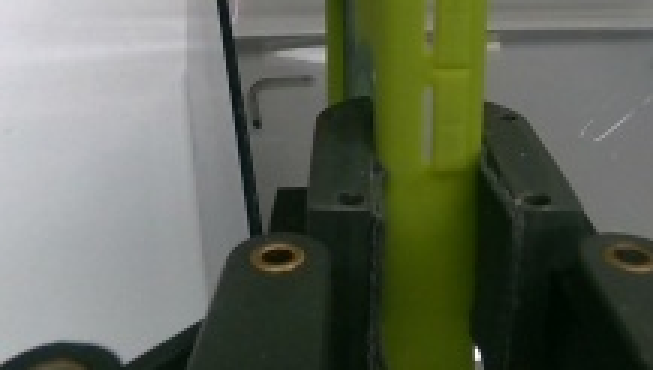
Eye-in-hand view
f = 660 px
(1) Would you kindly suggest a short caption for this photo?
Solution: Gripper jaws around a yellow-green object
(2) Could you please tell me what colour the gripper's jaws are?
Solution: The gripper's jaws are dark grey, almost black.
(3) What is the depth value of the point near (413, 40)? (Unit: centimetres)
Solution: 8.4
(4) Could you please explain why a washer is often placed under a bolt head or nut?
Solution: A washer spreads the clamping load over a wider area and helps protect the surface beneath it.
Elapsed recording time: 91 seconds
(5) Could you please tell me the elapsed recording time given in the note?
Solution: 91 seconds
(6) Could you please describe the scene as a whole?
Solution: A dark gripper with brass-coloured rings in its parts has its two jaws on either side of an upright yellow-green object. Behind it are pale and grey surfaces, with a small L-shaped piece that looks like a hex key and a thin dark line running down the left side.
